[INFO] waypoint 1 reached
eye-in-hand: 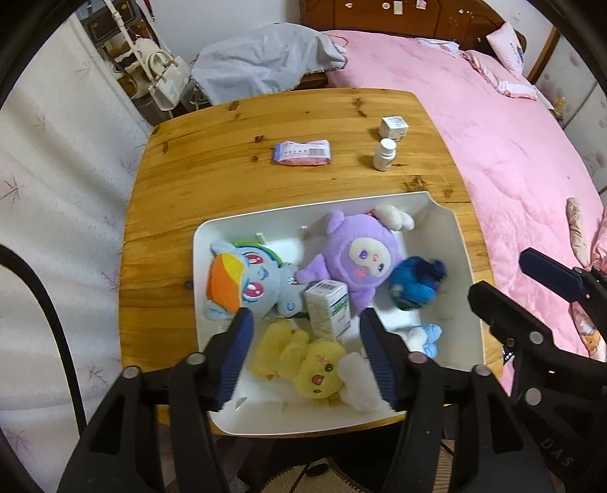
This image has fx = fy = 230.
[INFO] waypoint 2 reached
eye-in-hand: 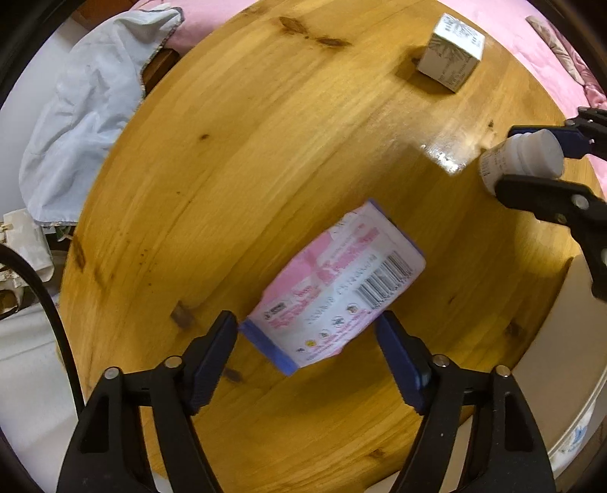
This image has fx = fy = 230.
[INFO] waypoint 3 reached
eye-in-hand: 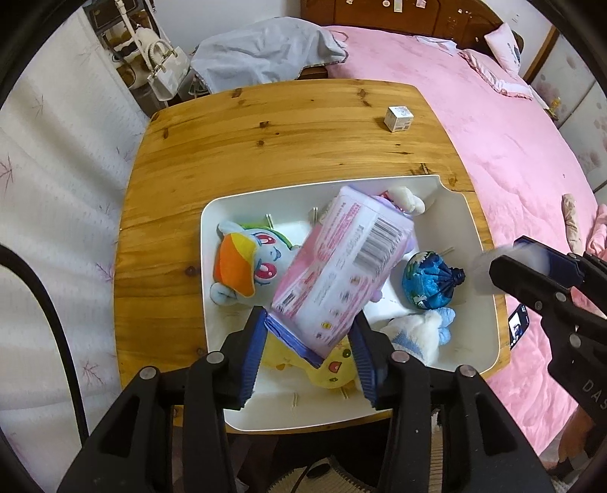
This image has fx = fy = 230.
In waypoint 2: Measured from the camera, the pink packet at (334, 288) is 4.0 inches away.
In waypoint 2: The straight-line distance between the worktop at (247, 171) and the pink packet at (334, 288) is 3.1 inches.
